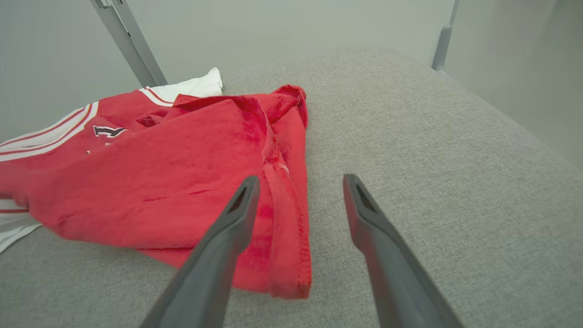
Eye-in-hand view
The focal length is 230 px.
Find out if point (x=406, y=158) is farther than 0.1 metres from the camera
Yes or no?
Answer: yes
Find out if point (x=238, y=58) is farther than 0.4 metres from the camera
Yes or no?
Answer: yes
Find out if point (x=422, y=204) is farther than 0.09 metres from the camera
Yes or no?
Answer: yes
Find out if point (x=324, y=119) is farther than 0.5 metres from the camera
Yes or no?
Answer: no
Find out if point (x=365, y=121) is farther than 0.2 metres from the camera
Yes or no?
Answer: yes
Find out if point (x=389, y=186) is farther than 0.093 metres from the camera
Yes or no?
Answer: yes
